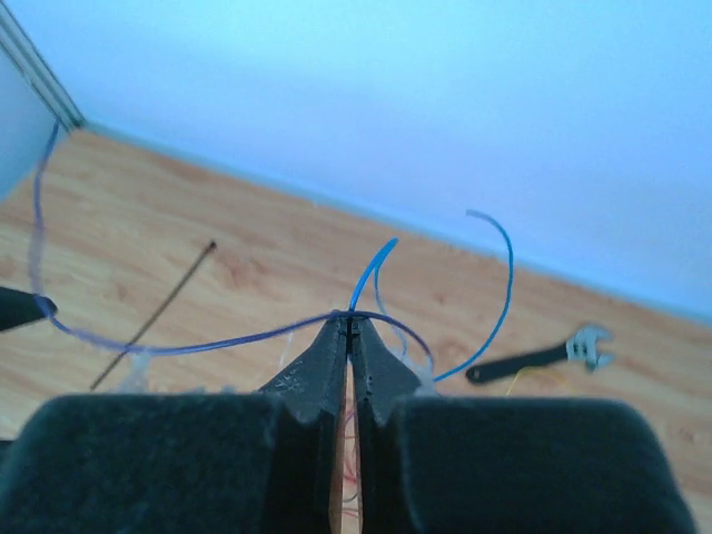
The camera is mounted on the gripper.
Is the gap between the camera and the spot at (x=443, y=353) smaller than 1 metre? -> yes
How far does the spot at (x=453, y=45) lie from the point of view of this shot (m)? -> 0.402 metres
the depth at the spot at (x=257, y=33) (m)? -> 0.478 metres
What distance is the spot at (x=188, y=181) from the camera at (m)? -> 0.701 metres
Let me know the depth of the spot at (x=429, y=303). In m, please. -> 0.583 metres
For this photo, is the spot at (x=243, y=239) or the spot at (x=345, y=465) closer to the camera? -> the spot at (x=345, y=465)
